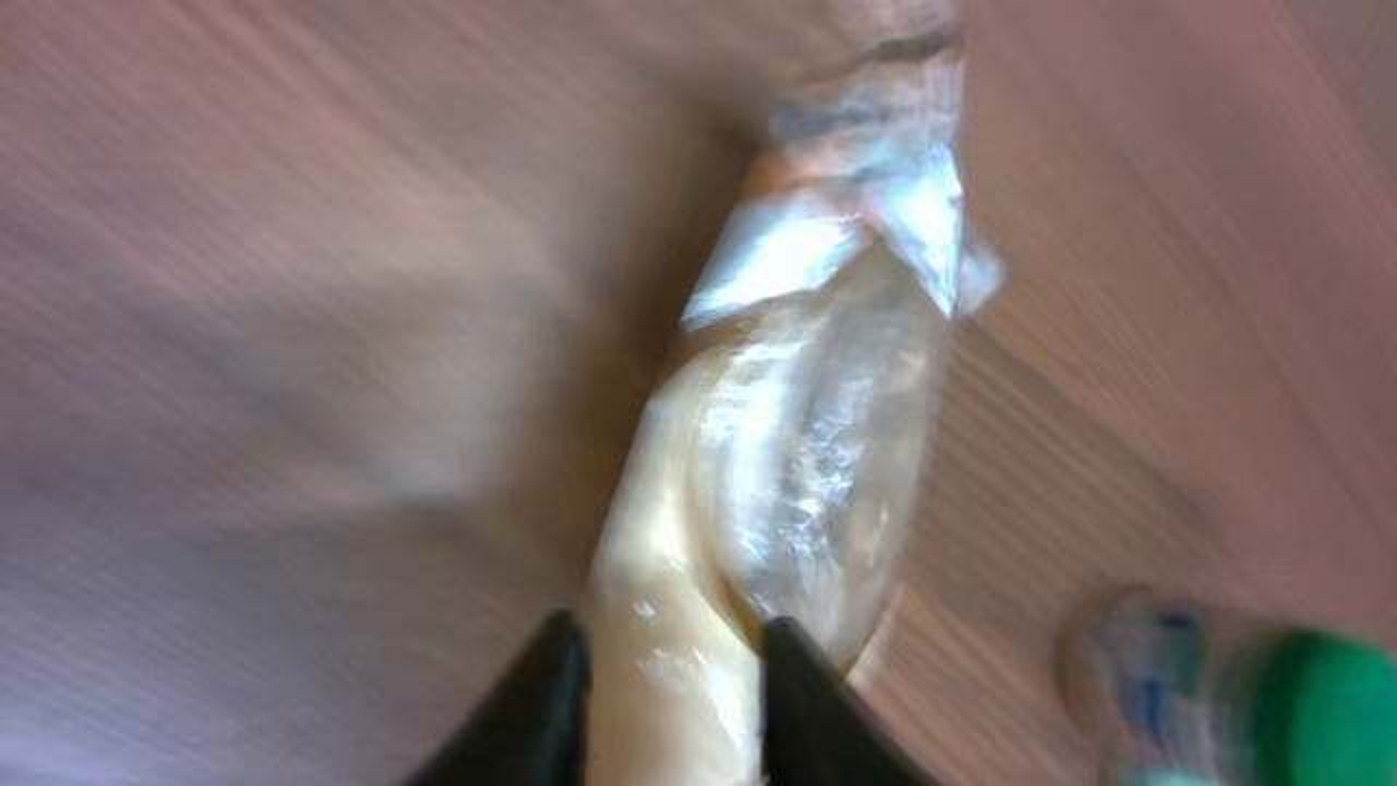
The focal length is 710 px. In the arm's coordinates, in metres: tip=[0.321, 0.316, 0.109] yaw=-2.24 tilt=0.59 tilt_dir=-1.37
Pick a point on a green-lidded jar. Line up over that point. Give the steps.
Green-lidded jar: at (1219, 697)
Where the gripper would land: (531, 516)
Offset right in the picture ≈ 0.237 m
Offset up in the picture ≈ -0.071 m
Picture right, in the arm's axes = (cos(yaw), sin(yaw)) = (cos(-2.24), sin(-2.24)) = (-0.620, -0.784)
Picture up, in the arm's axes = (-sin(yaw), cos(yaw)) = (0.784, -0.620)
Move = offset right · picture right + offset up · picture up = 0.237 · (-0.620, -0.784) + (-0.071) · (0.784, -0.620) = (-0.203, -0.142) m
Target = tip + move = (0.321, 0.316) + (-0.203, -0.142) = (0.118, 0.174) m
Distance to move = √((-0.203)² + (-0.142)²) = 0.248 m
Lined up before moving (within 0.02 m)? 0.248 ≥ 0.02, so no
